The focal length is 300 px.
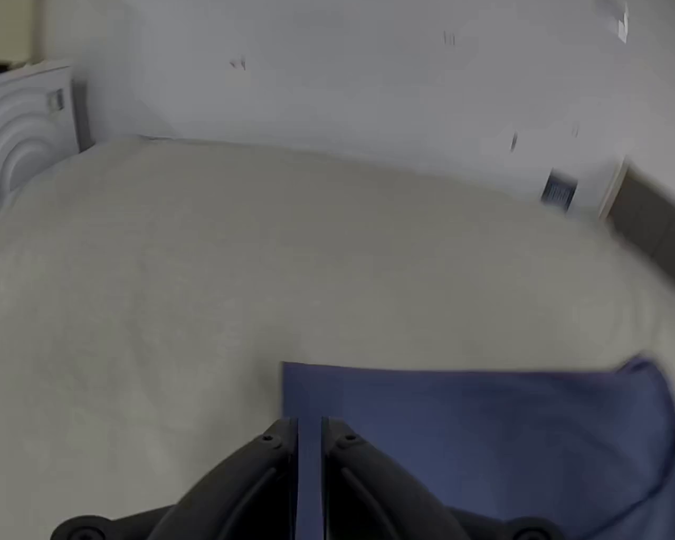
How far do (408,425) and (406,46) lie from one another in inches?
36.64

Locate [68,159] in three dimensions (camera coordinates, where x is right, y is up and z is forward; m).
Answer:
(-0.911, 0.409, 0.709)

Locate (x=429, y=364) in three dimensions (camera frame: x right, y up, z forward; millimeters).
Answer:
(82, -82, 248)

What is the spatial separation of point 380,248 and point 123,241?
0.36 meters

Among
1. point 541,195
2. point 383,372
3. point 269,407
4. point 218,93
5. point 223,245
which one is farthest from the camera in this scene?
point 218,93

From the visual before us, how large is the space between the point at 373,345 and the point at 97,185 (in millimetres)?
693

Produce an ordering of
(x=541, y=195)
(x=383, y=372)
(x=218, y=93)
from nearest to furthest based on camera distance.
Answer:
1. (x=383, y=372)
2. (x=541, y=195)
3. (x=218, y=93)

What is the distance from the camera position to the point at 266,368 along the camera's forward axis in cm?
23.4

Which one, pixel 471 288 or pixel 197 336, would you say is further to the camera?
pixel 471 288

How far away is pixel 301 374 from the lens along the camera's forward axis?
232 mm

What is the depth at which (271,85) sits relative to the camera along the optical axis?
811mm

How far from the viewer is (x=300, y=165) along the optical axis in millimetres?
604

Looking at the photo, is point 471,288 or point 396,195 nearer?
point 471,288

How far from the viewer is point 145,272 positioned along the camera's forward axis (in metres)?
0.31

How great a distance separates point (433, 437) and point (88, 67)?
4.546 feet

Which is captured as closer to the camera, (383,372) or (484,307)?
(383,372)

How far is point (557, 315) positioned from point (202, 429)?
398mm

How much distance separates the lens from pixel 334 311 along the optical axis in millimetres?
290

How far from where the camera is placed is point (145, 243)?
359mm

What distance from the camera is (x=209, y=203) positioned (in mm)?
451

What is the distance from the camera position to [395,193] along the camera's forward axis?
20.47 inches

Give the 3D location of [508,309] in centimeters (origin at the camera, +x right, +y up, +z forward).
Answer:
(19.8, -4.2, 31.0)

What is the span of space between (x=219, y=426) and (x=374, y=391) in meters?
0.12
